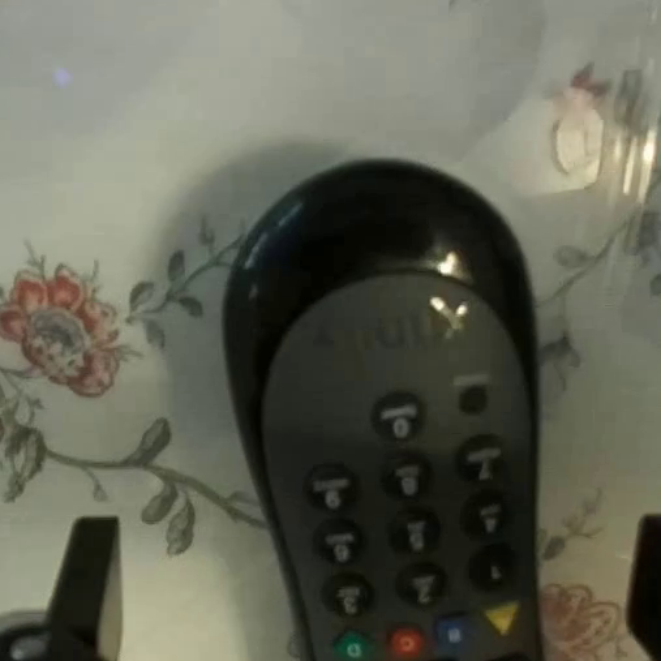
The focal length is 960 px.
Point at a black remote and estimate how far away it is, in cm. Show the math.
Location: (381, 303)
Edge pixels: (252, 469), (536, 455)
Apparent size = sqrt((536 - 252)**2 + (469 - 455)**2) = 284 px
Physical size ~ 4.7 cm
Distance = focal length * physical size / apparent size = 960 * 4.7 / 284 = 15.9 cm
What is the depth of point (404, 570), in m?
0.16
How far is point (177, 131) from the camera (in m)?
0.16
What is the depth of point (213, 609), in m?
0.19
